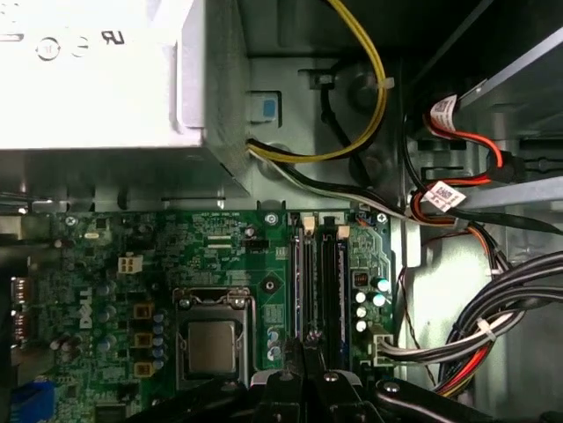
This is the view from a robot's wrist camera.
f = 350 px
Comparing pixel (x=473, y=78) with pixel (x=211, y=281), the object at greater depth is pixel (x=211, y=281).
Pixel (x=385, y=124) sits 24 cm from the camera.
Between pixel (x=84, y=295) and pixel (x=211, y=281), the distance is 8 cm.
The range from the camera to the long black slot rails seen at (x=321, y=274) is 22 cm.
